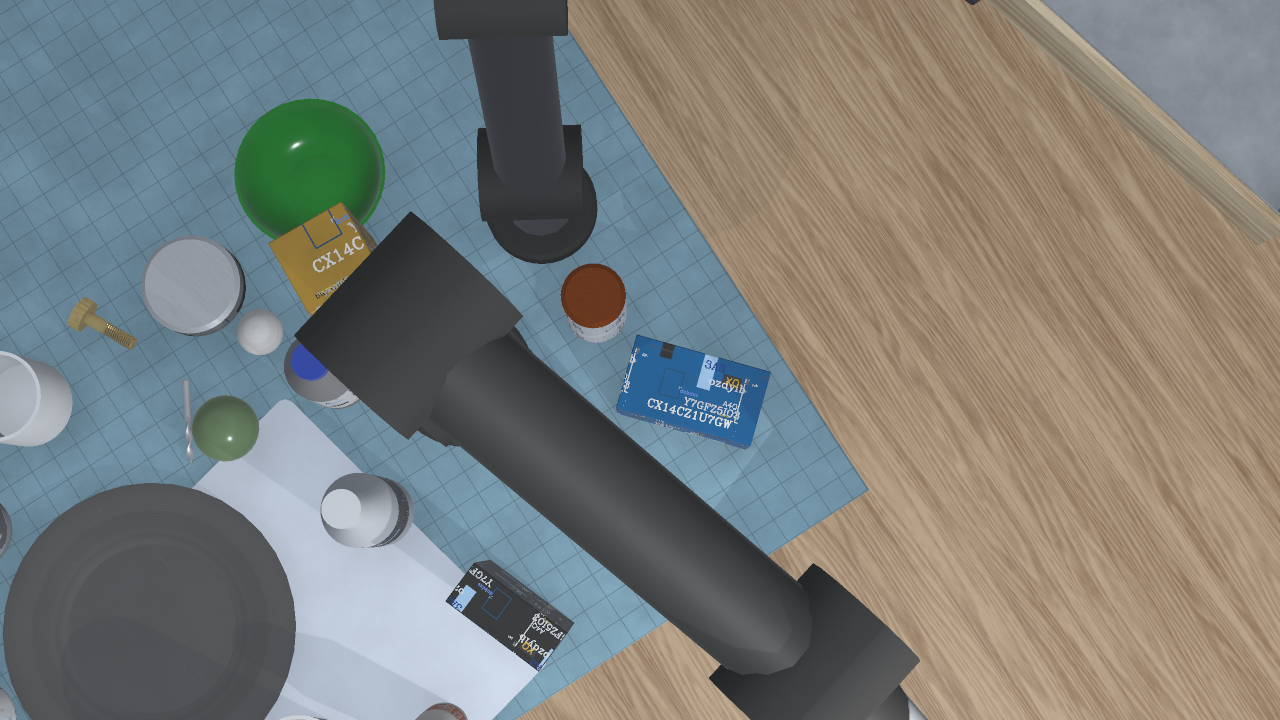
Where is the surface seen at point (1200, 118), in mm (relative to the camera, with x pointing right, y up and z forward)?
(649, 279, 2351)

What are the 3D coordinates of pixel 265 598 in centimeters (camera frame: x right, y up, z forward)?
(-32.1, -20.5, 174.3)

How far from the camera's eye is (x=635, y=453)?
1.25 meters

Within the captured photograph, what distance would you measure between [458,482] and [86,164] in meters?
0.43

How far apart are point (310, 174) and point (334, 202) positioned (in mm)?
33

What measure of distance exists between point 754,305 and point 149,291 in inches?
35.39

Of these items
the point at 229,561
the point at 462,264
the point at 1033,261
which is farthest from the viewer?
the point at 1033,261

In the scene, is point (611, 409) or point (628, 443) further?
point (611, 409)

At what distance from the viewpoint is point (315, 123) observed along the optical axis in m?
1.77

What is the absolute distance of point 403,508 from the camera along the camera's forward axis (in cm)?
168.0

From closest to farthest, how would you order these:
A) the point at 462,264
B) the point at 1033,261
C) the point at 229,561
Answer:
1. the point at 462,264
2. the point at 229,561
3. the point at 1033,261

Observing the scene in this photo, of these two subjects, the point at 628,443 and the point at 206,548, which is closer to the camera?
the point at 628,443

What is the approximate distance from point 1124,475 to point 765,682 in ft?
4.13

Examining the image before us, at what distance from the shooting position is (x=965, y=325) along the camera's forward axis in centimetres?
244.6

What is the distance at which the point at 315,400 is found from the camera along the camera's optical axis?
65.40 inches

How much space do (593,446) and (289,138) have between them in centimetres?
66.2

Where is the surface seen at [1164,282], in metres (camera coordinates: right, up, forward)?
(0.633, 0.093, 2.451)

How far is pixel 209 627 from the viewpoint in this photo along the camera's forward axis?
5.735 ft

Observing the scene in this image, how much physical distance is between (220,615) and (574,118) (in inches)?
20.88

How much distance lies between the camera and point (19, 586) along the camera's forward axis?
1740mm

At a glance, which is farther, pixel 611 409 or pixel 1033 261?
pixel 1033 261

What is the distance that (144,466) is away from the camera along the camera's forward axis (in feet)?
5.79

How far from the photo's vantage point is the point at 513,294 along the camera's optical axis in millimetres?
1779
